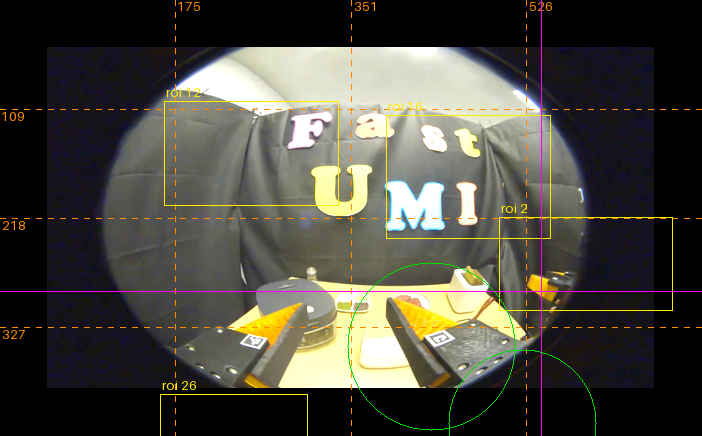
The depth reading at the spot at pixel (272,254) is 96.6 centimetres.
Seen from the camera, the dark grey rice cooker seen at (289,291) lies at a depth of 48.1 centimetres.
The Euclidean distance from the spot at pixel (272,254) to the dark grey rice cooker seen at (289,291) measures 57.4 centimetres.
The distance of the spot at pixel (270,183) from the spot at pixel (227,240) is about 51.9 centimetres.
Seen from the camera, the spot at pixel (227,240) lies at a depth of 80.7 centimetres.
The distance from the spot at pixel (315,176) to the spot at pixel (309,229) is 36.8 centimetres.
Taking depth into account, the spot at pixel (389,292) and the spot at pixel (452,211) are 69.7 centimetres apart.
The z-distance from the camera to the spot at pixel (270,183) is 96.6 centimetres.
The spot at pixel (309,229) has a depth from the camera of 96.3 centimetres.
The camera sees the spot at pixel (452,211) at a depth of 90.2 centimetres.
